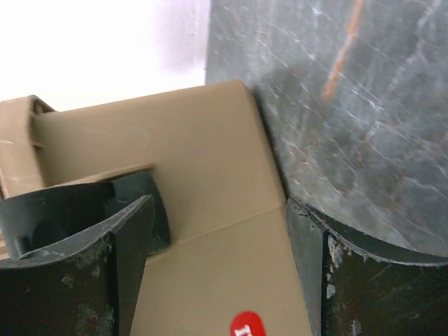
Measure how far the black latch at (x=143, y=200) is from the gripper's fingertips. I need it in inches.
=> 1.6
